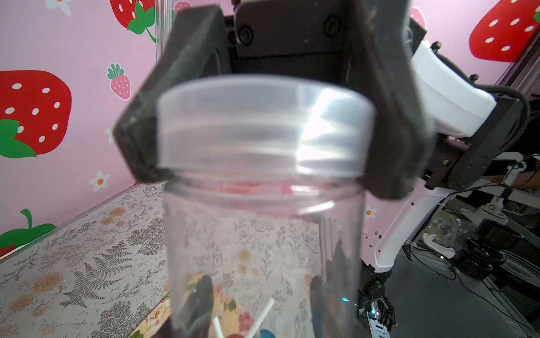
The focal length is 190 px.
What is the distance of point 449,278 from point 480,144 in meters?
0.624

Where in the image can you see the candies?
(262,334)

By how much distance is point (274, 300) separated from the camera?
0.072 metres

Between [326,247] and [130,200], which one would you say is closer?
[326,247]

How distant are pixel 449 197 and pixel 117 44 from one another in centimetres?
83.6

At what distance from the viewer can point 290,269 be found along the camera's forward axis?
7.3 centimetres

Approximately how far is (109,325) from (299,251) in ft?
1.508

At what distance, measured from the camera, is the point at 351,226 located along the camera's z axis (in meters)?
0.070

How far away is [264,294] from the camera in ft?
0.237

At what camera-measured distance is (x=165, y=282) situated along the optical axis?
42.5 cm

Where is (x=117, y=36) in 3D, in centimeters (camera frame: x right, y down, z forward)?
(-40.8, -36.4, 52.6)

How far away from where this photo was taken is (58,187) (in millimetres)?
486

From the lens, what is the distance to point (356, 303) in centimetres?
42.9

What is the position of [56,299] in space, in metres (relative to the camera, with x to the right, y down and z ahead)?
(-0.395, 0.222, 0.358)

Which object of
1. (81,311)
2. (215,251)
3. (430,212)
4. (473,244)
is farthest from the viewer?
(473,244)

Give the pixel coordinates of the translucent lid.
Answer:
(262,126)

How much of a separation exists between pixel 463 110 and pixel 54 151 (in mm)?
780

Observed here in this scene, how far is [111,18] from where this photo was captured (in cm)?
50.3

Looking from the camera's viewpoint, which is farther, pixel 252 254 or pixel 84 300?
pixel 84 300
